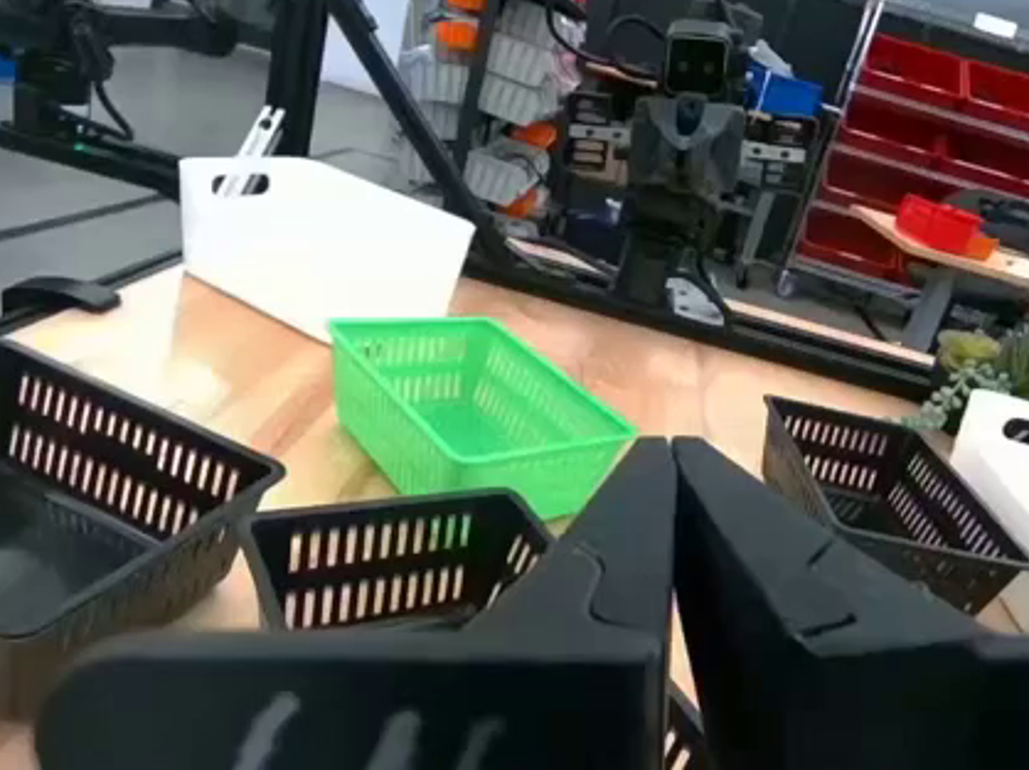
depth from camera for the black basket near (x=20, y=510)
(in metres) 0.315 meters
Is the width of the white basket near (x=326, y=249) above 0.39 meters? no
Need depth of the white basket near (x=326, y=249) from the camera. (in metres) 0.508 meters
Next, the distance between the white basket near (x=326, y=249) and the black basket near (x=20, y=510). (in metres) 0.237 meters
